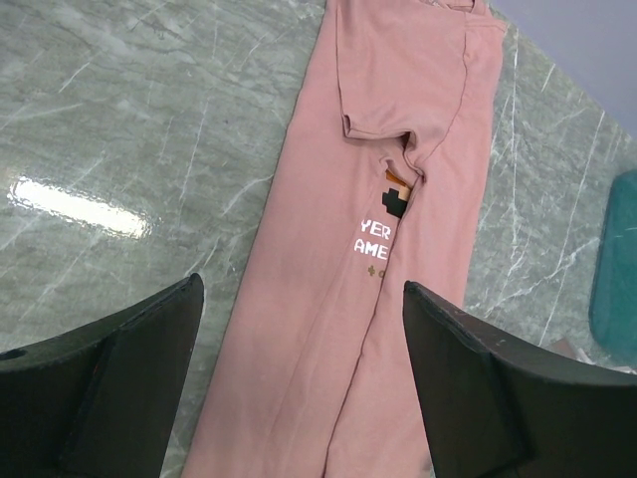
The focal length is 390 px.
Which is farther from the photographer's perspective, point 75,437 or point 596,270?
point 596,270

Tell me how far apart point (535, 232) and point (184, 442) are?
49.0 cm

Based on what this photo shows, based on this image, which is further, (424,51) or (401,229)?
(424,51)

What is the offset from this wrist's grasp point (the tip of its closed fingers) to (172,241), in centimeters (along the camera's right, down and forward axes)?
(-10.4, -1.8, 14.6)

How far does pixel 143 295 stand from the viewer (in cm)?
28.4

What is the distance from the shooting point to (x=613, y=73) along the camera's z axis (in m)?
0.57

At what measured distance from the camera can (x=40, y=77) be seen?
260 mm

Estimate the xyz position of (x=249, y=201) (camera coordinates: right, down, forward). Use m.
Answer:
(-0.057, -0.033, 0.328)

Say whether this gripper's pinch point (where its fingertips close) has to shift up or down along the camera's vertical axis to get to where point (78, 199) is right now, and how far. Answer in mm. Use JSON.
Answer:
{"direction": "up", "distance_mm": 47}

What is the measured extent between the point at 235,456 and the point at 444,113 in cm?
40.8

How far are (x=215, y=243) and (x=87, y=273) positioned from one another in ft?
0.30

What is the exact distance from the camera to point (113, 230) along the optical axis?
0.906 ft

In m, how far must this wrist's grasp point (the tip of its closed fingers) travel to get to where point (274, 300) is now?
0.19

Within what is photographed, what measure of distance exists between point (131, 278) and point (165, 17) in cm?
20.4

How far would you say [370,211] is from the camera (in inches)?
15.15

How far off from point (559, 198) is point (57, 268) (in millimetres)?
614

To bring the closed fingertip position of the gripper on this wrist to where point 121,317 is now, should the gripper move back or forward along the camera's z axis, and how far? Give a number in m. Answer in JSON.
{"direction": "back", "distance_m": 0.047}

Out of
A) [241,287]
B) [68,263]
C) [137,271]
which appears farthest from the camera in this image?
[241,287]

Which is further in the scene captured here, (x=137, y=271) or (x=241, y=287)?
(x=241, y=287)

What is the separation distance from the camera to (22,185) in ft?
0.82

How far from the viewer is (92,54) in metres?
0.28

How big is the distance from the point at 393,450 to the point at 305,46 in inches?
15.67

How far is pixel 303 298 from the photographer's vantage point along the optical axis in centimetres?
34.5

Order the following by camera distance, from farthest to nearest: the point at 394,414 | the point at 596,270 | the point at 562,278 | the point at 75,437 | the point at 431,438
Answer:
the point at 596,270 → the point at 562,278 → the point at 394,414 → the point at 431,438 → the point at 75,437

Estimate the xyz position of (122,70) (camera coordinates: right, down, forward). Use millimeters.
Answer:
(-144, -127, 286)

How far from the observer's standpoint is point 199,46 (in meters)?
0.32

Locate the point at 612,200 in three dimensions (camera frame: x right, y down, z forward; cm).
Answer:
(48.6, -6.7, 63.4)
